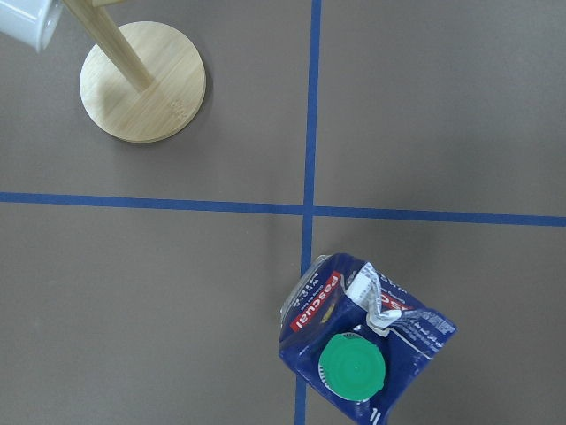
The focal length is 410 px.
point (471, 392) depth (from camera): 38.9 centimetres.
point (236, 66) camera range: 42.5 centimetres.
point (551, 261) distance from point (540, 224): 3.7 centimetres.
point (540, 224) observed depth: 40.5 centimetres.
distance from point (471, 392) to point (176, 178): 35.2 centimetres.
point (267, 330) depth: 39.6 centimetres.
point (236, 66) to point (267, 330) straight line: 26.8 centimetres.
